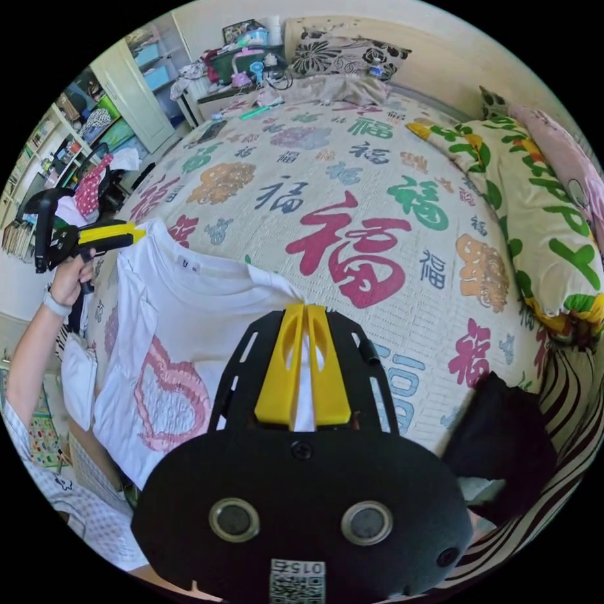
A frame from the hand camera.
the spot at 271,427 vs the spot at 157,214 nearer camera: The spot at 271,427.
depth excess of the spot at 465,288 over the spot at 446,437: 2 inches.
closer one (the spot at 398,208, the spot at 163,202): The spot at 398,208.
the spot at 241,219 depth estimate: 12 inches.
